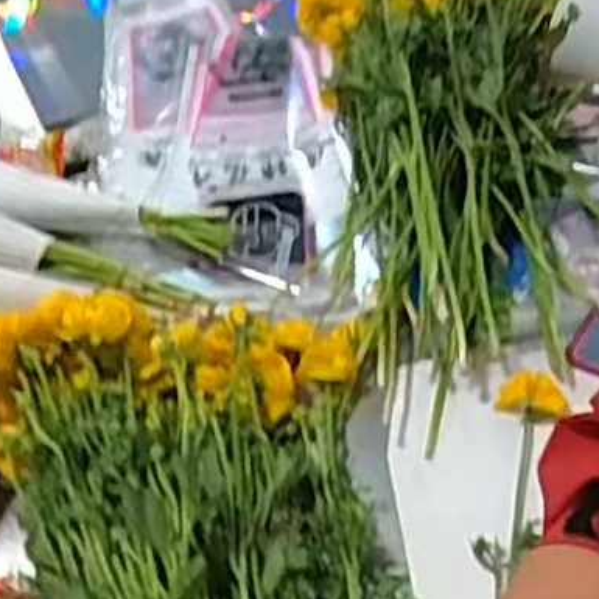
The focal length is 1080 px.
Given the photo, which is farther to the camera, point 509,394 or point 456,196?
point 456,196

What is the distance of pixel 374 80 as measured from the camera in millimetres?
1048

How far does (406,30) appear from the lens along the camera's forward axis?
1.036 metres

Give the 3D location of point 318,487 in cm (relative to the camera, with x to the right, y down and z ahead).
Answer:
(1.4, 13.9, 79.3)

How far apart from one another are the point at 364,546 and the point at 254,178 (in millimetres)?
465

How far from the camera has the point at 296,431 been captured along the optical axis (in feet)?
2.790

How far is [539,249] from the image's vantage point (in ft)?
3.060

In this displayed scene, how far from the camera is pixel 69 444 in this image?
77.8 centimetres

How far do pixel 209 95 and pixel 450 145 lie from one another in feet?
1.106

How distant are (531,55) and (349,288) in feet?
0.912

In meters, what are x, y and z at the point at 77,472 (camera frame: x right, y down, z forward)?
(-0.154, 0.121, 0.765)

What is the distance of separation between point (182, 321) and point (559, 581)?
1.912 feet

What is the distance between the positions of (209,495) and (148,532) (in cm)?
7.7

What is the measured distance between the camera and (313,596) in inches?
28.89

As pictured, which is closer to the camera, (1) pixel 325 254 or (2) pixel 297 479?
(2) pixel 297 479

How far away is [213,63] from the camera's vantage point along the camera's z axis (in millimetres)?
1243

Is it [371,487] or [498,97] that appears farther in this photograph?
[498,97]

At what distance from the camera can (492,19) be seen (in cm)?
104.5

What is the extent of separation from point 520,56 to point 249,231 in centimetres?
29.9

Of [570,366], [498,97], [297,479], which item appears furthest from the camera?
[498,97]

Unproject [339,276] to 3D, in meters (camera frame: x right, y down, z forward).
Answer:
(0.037, -0.020, 0.974)

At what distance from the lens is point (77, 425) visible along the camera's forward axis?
2.642 feet

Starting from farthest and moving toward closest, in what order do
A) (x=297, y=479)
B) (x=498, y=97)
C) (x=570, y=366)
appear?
(x=498, y=97), (x=570, y=366), (x=297, y=479)
